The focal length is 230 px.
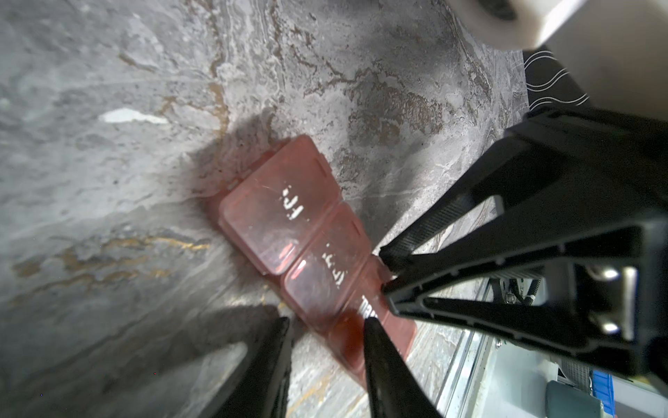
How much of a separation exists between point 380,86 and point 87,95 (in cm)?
13.4

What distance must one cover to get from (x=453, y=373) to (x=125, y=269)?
25.3 cm

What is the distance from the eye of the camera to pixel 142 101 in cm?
7.0

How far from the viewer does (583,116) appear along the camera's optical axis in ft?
0.32

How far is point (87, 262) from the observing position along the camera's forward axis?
0.06 metres

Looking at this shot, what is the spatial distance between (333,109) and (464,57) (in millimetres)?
207

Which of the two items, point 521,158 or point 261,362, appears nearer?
point 261,362

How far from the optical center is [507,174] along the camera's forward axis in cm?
10.0

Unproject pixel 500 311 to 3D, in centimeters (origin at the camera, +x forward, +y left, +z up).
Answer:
(9.6, -7.1, -4.4)

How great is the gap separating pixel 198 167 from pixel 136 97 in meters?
0.02

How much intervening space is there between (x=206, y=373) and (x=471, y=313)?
0.10m

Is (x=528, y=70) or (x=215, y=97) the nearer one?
(x=215, y=97)

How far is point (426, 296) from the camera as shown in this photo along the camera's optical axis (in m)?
0.10

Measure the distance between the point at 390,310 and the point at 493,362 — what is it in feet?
0.84

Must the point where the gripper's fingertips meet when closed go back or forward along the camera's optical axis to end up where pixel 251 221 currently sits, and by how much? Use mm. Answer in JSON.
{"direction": "back", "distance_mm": 23}

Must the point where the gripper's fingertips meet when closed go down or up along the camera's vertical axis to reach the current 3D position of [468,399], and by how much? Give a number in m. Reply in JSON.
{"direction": "down", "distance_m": 0.129}

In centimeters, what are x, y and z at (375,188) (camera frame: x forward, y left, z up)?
(14.1, -2.9, 0.4)

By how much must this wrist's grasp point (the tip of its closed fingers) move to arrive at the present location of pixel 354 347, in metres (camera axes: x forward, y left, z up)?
(0.000, -0.011, -0.006)

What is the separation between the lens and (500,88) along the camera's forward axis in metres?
0.33

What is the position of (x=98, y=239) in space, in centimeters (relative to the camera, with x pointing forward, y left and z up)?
(6.3, 6.2, -1.1)

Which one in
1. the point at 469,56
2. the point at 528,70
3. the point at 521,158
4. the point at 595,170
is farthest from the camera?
the point at 528,70

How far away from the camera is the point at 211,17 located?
8.2 cm

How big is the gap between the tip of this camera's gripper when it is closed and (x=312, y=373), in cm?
2.8

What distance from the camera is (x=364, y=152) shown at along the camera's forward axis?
134 millimetres

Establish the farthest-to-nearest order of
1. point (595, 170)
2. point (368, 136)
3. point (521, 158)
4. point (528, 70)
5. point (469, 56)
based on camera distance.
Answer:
1. point (528, 70)
2. point (469, 56)
3. point (368, 136)
4. point (521, 158)
5. point (595, 170)

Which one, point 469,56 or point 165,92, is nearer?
point 165,92

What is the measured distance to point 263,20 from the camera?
0.10 meters
